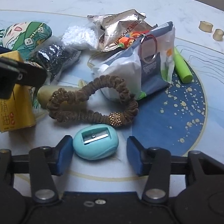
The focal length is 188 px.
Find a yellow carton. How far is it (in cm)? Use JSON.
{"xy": [14, 108], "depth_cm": 15.4}
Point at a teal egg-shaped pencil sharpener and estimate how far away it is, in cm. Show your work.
Location: (95, 145)
Opposite edges: (90, 125), (100, 159)
Size in the image = sqrt((100 - 90)^2 + (159 - 125)^2) = 35 px
Actual size: about 3.0 cm
Distance = focal length * actual size / size in the image = 188 * 3.0 / 35 = 16.1 cm
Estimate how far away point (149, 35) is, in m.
0.179
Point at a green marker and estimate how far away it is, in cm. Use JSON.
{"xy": [181, 68], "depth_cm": 23.0}
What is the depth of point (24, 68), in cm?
12.9
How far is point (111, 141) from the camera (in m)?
0.153
